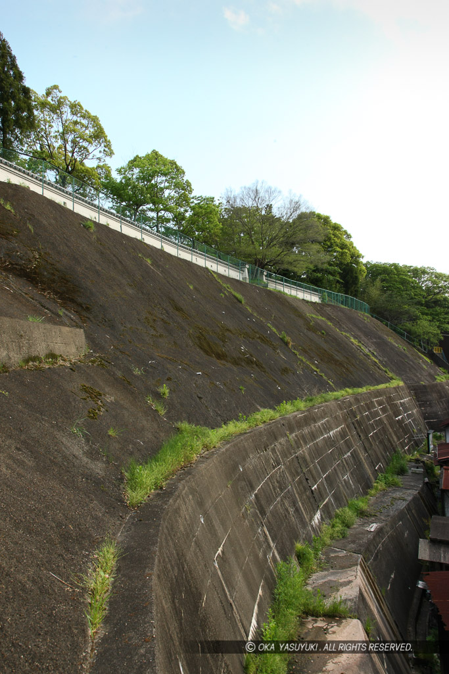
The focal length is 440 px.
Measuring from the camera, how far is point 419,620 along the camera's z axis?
9836mm

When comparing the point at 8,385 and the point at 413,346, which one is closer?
the point at 8,385

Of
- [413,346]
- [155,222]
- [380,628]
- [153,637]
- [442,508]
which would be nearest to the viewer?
[153,637]

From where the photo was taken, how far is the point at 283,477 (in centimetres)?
838

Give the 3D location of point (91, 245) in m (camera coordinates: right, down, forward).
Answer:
(-3.64, -2.50, 12.19)

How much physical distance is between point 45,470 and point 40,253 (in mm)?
7054

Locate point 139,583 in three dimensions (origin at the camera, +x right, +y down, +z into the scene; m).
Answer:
(-0.65, 1.86, 3.37)

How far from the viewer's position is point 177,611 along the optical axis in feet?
11.9

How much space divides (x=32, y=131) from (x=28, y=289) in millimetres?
28060

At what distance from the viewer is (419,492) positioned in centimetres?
1402

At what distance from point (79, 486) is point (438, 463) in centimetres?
1361

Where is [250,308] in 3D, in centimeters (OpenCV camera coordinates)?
(111, -124, 1930)

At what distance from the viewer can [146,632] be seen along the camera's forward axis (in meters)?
2.94

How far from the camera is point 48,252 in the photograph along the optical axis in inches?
402

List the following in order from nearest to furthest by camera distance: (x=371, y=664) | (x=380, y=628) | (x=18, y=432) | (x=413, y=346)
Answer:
(x=18, y=432)
(x=371, y=664)
(x=380, y=628)
(x=413, y=346)

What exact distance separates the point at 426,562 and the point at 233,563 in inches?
302

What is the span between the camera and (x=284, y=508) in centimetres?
786

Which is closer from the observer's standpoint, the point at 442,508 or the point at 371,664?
the point at 371,664

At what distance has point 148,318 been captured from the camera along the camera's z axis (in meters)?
11.0

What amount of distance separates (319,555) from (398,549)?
11.6 feet

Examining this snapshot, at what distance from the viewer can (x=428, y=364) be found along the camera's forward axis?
36.7m

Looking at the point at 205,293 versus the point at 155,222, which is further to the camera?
the point at 155,222

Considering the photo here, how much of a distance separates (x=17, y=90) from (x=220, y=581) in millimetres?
32617
